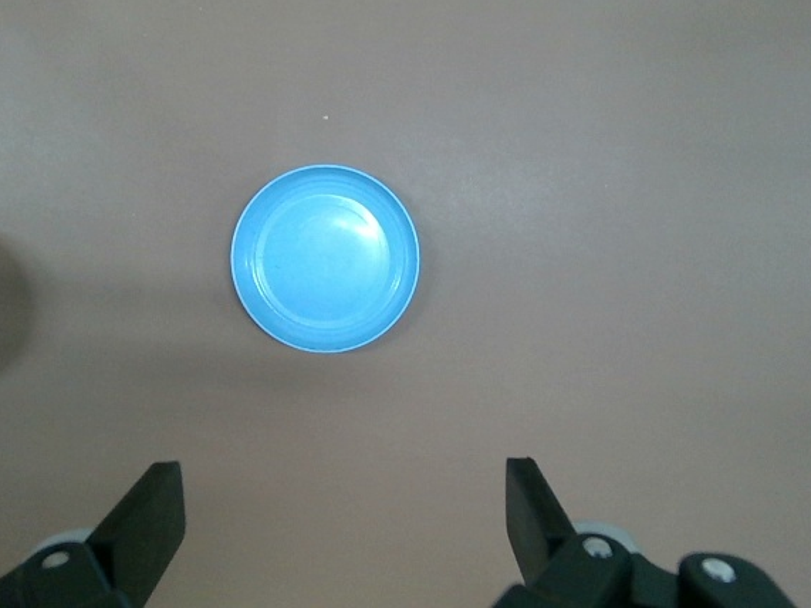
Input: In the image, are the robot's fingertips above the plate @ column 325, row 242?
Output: no
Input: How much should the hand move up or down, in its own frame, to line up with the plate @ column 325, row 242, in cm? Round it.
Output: up: 4 centimetres
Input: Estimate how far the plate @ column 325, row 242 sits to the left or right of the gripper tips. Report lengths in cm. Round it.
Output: left: 4 centimetres
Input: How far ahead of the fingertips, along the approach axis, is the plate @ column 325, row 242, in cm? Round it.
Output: approximately 44 centimetres
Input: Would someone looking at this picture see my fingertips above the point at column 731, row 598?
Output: yes
